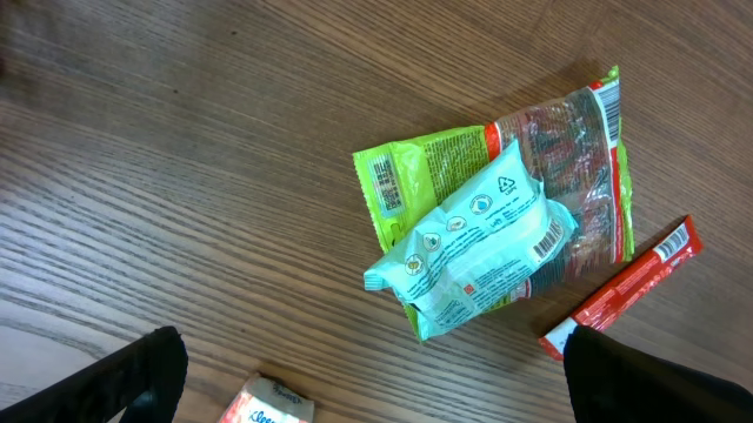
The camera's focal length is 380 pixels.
Operator: The red packet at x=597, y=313's position minus the fingertip position, in camera axes x right, y down, z forward, units of cm: what is it?
Robot: (16.8, 4.3, 19.4)
Operator: Work out the vector from the gripper's fingertips to the barcode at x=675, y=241, giving x, y, z in cm along the camera axes x right, y down, z forward.
Robot: (23.3, -1.1, 19.9)
